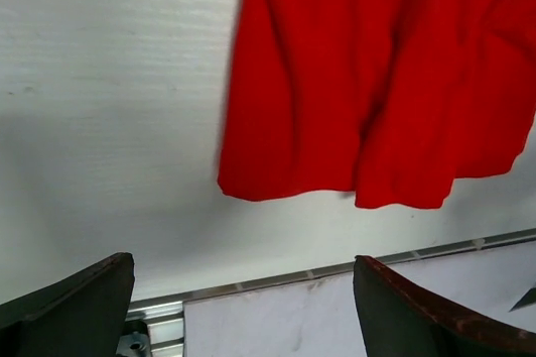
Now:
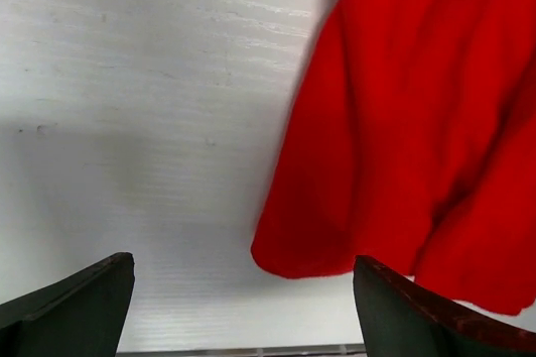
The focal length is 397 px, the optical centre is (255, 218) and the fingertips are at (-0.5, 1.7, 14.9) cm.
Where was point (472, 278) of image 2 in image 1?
[399, 183]
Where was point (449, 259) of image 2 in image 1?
[378, 167]
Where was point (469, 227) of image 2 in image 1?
[387, 136]
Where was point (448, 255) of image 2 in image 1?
[377, 164]
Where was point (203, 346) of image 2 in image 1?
[187, 288]
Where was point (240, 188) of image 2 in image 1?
[201, 126]
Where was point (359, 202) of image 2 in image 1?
[299, 127]
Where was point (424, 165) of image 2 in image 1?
[344, 88]
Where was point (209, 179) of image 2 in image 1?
[174, 121]
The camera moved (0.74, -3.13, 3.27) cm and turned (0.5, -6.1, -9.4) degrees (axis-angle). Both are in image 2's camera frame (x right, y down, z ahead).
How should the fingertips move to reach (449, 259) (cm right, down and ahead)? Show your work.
In image 1: (378, 167)
Lens distortion: small
With the camera's turn undone = (378, 167) rotated by (-0.5, 6.1, 9.4) degrees = (433, 194)
Parallax in y = 194 - 259 = -65 px
Pixels from centre = 194 - 218 = -24 px
Depth = (focal length * move down - pixels from centre * move ahead) / parallax = (397 * (-3.13) - (-24) * 3.27) / (-65) = (-1242.61 - (-78.48)) / (-65) = -1164.13 / (-65) = 17.9 cm
Right of the camera = (x - centre x) * depth / focal length = (449 - 255) * 17.9 / 397 = 8.7 cm
Down from the camera = (y - centre y) * depth / focal length = (259 - 218) * 17.9 / 397 = 1.8 cm
Offset = (right, down, depth) - fingertips = (8.7, 1.8, 17.9) - (-0.5, 1.7, 14.9) = (9.2, 0.1, 3.0) cm
Between the fingers? no
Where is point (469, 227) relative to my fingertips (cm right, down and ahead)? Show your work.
In image 1: (387, 136)
Lens distortion: small
With the camera's turn undone = (387, 136) rotated by (-0.5, 6.1, 9.4) degrees = (448, 163)
Parallax in y = 163 - 227 = -64 px
Pixels from centre = 163 - 218 = -55 px
Depth = (focal length * move down - pixels from centre * move ahead) / parallax = (397 * (-3.13) - (-55) * 3.27) / (-64) = (-1242.61 - (-179.85)) / (-64) = -1062.76 / (-64) = 16.6 cm
Right of the camera = (x - centre x) * depth / focal length = (469 - 255) * 16.6 / 397 = 8.9 cm
Down from the camera = (y - centre y) * depth / focal length = (227 - 218) * 16.6 / 397 = 0.4 cm
Offset = (right, down, depth) - fingertips = (8.9, 0.4, 16.6) - (-0.5, 1.7, 14.9) = (9.4, -1.3, 1.7) cm
Between the fingers? no
